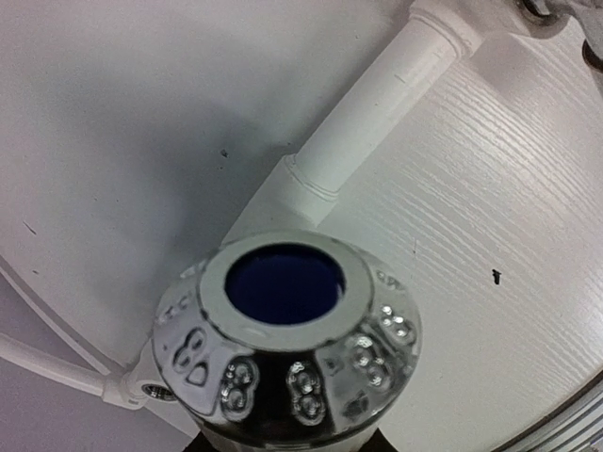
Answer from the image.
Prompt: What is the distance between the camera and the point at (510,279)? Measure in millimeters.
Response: around 157 mm

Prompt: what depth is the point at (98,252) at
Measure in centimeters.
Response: around 24 cm

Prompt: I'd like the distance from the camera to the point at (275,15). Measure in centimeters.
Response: around 14 cm

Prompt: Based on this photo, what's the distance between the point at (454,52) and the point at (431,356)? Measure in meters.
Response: around 0.18 m

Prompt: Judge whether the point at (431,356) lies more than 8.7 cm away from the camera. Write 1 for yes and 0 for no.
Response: 1

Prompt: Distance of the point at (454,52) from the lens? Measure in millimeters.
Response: around 111 mm

